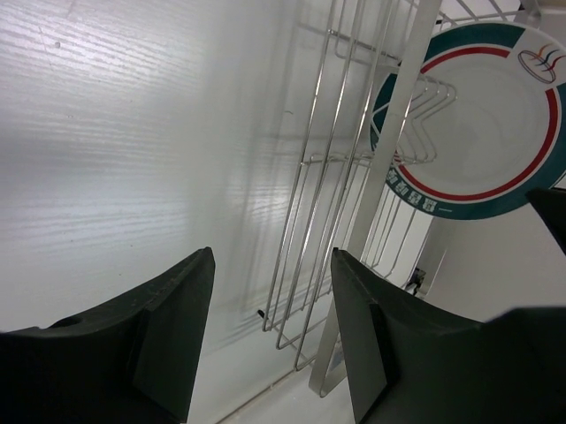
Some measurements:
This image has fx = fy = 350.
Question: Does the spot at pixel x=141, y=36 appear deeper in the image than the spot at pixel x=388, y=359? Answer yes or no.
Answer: Yes.

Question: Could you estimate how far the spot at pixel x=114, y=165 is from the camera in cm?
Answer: I'd say 20.7 centimetres.

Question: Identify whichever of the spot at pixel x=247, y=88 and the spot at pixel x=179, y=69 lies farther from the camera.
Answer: The spot at pixel x=247, y=88 is further.

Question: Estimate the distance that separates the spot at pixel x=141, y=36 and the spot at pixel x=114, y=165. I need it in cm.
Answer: About 7.4 centimetres apart.

